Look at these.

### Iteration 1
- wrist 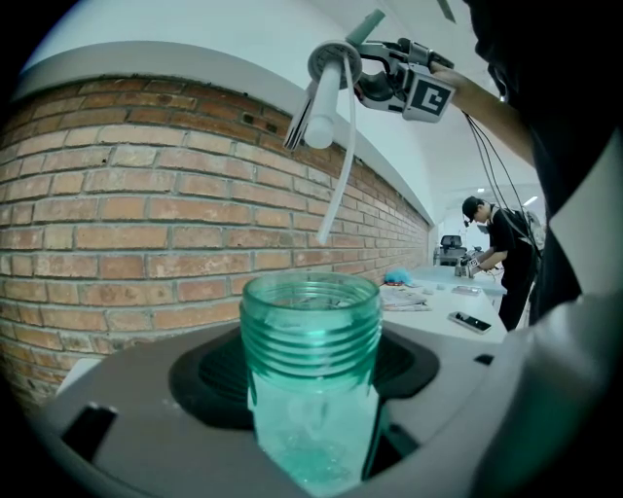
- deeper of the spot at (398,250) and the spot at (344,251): The spot at (398,250).
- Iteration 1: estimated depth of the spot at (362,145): 51.6 centimeters.

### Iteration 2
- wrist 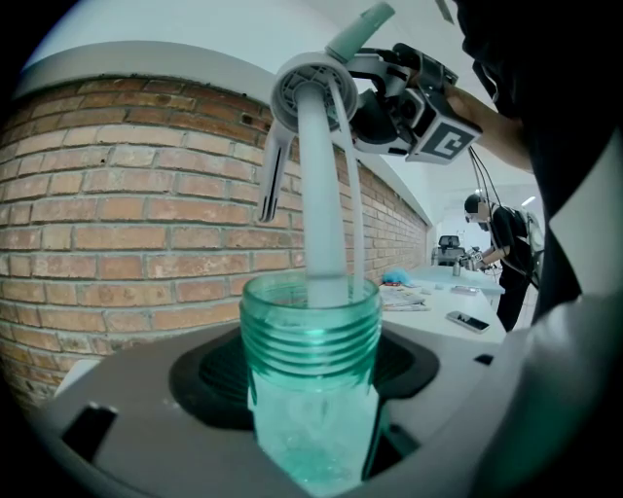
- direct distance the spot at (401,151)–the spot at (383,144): 2.4 centimeters.
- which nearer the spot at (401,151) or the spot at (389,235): The spot at (401,151).
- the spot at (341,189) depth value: 59.9 centimeters.
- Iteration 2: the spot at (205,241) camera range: 28.8 centimeters.
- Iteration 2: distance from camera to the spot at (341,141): 50.7 centimeters.
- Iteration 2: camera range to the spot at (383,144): 12.7 centimeters.
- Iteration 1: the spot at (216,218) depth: 30.1 centimeters.
